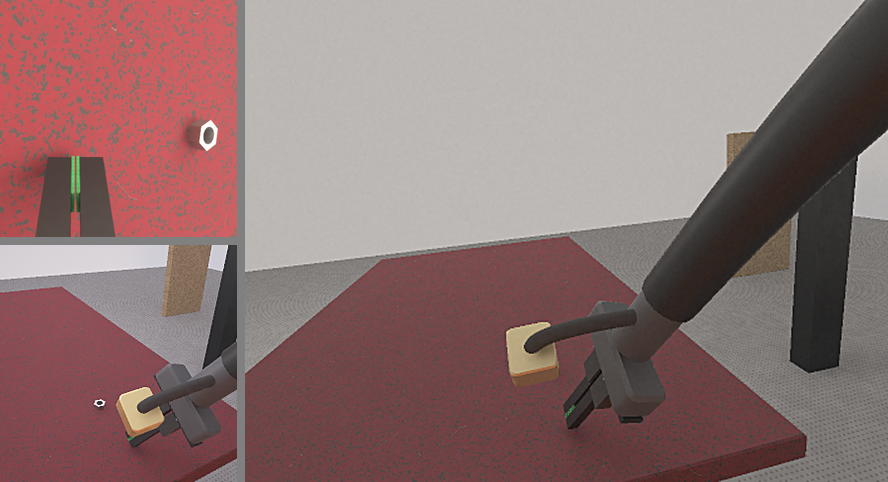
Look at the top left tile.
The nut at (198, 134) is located 3.9 inches from the end effector's fingertips.
